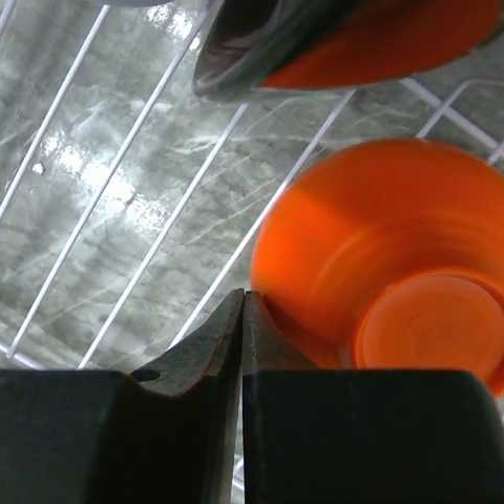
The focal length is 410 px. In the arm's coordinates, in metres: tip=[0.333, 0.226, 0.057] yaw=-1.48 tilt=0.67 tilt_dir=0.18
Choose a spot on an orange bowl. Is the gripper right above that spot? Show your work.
Orange bowl: pixel (403, 256)
Going straight down, the gripper lands at: (255, 269)
Gap right in the image ~ 0.048 m
Gap up in the image ~ 0.024 m
Image right, in the arm's axes = (cos(yaw), sin(yaw)) = (cos(-1.48), sin(-1.48)) = (0.091, -0.996)
Image up, in the arm's axes = (-sin(yaw), cos(yaw)) = (0.996, 0.091)
Move = gap right * image right + gap up * image up = 0.048 * (0.091, -0.996) + 0.024 * (0.996, 0.091) = (0.028, -0.046) m
New position = tip + move = (0.333, 0.226) + (0.028, -0.046) = (0.361, 0.180) m
Length of the move = sqrt(0.028**2 + (-0.046)**2) = 0.054 m
Lined up (within 0.02 m)? 0.054 >= 0.02, so no
